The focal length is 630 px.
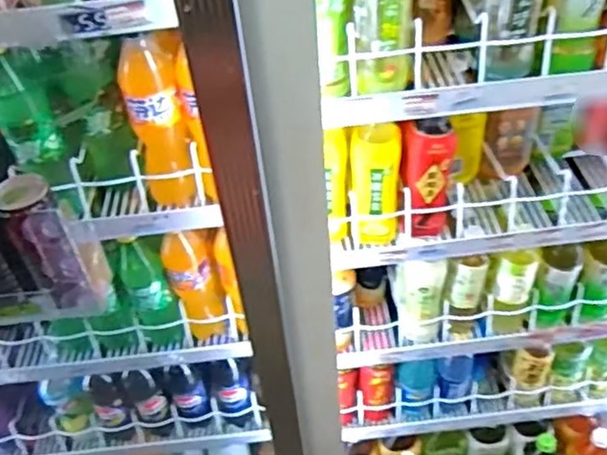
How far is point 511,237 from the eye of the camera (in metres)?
0.89

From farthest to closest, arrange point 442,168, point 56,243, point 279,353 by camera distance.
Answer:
point 442,168 → point 279,353 → point 56,243

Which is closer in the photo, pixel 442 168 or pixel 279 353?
pixel 279 353

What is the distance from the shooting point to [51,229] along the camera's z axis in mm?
613

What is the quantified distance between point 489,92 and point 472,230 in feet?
0.89

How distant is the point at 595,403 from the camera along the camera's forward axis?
1.26 meters

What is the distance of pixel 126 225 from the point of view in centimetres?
78.8

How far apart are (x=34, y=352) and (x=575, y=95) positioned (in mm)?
905

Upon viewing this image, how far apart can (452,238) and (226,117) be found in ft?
1.63

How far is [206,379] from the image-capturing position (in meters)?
1.11

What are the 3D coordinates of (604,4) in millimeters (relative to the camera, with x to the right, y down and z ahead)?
(335, -246, 697)

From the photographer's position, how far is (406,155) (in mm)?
814

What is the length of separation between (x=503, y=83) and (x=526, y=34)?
5.6 cm

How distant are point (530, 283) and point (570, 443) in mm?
514

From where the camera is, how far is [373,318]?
1.14 m

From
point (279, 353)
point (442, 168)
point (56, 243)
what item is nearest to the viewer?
point (56, 243)

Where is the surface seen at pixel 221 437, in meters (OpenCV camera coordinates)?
(-0.159, 0.412, 1.229)

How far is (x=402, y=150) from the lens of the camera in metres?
0.81

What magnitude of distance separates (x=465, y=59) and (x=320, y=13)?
0.885ft

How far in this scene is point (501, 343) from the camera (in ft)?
3.53

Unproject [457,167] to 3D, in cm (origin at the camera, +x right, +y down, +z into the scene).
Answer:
(23.6, -9.0, 95.3)
